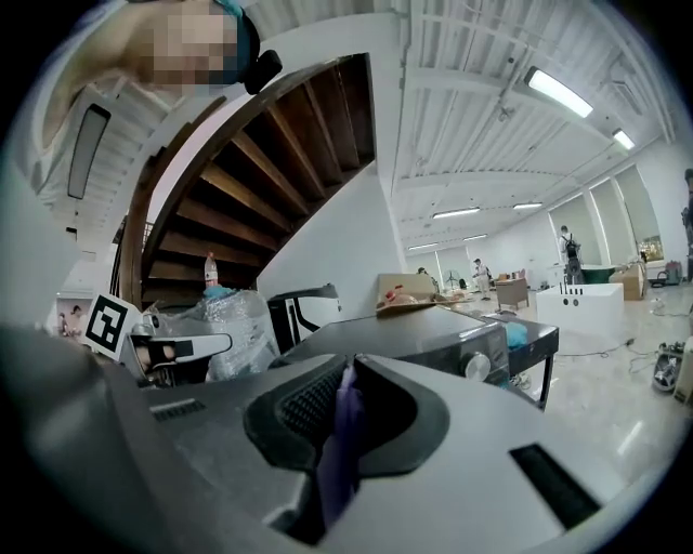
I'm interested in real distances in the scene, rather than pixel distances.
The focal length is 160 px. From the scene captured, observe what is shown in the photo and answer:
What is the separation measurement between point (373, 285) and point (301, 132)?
154.9cm

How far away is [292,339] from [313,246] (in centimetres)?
103.5

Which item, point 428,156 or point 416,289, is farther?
point 428,156

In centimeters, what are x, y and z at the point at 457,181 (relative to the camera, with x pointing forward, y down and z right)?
(224.6, -157.1, 179.2)

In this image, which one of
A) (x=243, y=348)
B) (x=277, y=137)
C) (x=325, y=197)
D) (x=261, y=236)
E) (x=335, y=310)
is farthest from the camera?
(x=325, y=197)

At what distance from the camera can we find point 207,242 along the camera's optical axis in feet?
3.586

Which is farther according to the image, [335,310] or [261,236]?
[261,236]

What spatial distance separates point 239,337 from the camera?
1.885ft

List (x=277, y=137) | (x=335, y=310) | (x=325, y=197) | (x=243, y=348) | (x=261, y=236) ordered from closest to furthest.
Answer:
(x=243, y=348)
(x=277, y=137)
(x=335, y=310)
(x=261, y=236)
(x=325, y=197)

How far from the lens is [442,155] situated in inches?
71.83

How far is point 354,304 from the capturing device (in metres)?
1.747

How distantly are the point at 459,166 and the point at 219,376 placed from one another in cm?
345.2

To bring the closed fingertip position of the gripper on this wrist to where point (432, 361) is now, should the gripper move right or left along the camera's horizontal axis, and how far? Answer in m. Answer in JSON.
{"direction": "right", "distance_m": 0.170}

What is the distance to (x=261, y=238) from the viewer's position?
1530 mm

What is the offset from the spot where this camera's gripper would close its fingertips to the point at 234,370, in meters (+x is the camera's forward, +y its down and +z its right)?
(0.388, 0.313, -0.436)

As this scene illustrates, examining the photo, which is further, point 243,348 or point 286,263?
point 286,263

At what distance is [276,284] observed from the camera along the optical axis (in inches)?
72.50

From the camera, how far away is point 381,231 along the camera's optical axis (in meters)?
1.792

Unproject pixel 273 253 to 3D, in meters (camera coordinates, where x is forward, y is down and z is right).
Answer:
(1.824, -0.248, -0.913)

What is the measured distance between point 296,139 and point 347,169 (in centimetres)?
82.4

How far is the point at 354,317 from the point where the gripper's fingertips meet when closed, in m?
1.682

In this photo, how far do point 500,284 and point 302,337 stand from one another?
504.4 centimetres

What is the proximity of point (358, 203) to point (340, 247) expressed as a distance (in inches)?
21.97

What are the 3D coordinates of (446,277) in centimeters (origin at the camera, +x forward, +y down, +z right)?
(497.7, 9.5, 317.7)

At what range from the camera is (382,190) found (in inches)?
71.52

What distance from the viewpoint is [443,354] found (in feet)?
0.935

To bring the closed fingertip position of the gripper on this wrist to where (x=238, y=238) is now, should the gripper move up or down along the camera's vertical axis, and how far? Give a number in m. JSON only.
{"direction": "up", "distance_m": 0.371}
